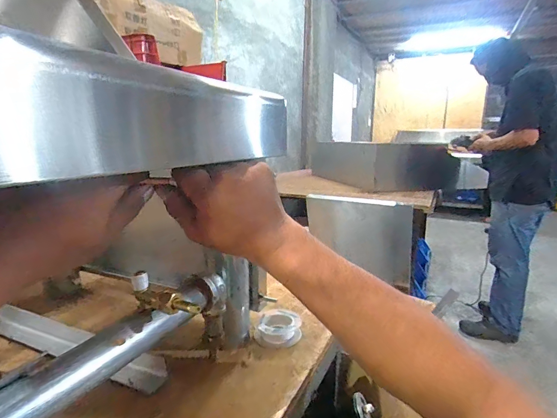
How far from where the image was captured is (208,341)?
382mm

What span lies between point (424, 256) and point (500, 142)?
0.911 metres

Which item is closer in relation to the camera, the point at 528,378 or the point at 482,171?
the point at 528,378

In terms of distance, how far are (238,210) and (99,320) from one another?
0.319 meters

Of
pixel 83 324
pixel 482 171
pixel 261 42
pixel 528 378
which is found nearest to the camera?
pixel 83 324

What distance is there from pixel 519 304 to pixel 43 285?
85.57 inches

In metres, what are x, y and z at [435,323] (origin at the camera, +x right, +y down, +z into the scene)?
(0.143, 0.104, 0.310)

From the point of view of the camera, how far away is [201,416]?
12.34 inches

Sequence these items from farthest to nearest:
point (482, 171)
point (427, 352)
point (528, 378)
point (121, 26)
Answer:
point (482, 171)
point (528, 378)
point (121, 26)
point (427, 352)

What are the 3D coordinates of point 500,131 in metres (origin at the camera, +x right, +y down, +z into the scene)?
(1.201, -0.419, 1.836)

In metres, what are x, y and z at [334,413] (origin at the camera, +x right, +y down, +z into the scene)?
(0.102, 0.373, 0.624)

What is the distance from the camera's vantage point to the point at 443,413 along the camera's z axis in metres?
0.287

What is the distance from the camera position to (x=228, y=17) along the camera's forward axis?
2026mm

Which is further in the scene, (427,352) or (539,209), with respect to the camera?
(539,209)

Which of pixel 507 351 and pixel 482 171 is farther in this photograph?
pixel 482 171

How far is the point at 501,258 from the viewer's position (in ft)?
5.973

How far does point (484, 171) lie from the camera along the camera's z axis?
1985 millimetres

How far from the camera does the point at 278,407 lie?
0.325 metres

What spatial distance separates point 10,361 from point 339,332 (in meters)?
0.377

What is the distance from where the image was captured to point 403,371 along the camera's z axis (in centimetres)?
29.9

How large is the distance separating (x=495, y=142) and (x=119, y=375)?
79.44 inches

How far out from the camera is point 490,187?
6.519 ft

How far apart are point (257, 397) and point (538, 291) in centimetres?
250.2
